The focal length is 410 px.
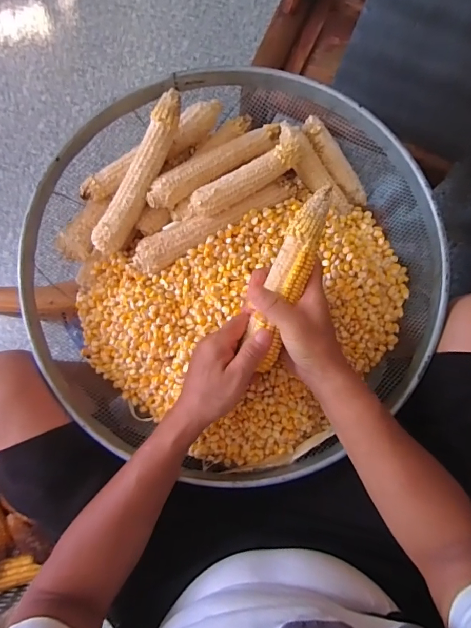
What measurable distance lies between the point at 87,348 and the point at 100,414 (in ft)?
0.285

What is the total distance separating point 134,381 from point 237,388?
17.0 centimetres

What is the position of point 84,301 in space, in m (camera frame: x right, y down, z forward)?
(-0.196, -0.016, 0.532)

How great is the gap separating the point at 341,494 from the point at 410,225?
1.135 feet

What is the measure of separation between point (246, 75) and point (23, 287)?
15.16 inches

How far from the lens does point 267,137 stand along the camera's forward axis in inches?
21.11

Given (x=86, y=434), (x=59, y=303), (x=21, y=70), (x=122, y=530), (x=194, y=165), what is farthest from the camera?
(x=21, y=70)

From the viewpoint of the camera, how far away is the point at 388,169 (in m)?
0.532

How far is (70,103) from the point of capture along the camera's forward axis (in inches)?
40.22

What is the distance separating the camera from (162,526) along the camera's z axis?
469 mm

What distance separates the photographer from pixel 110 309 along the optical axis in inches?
20.40

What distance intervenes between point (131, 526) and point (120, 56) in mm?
1089

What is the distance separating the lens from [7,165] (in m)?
0.999

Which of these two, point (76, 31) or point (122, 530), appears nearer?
point (122, 530)

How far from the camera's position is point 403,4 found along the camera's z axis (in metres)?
0.597

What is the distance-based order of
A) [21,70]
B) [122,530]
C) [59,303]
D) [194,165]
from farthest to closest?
[21,70], [59,303], [194,165], [122,530]

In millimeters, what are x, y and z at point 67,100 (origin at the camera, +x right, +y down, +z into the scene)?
(-420, -534, 1023)

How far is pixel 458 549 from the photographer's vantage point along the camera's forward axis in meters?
0.363

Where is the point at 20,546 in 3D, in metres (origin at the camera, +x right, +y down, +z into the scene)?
(-0.380, 0.410, 0.720)

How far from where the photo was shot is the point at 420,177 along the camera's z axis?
19.56 inches

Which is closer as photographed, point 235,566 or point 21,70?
point 235,566

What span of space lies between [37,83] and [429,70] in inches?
36.13

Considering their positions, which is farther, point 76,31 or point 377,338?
point 76,31
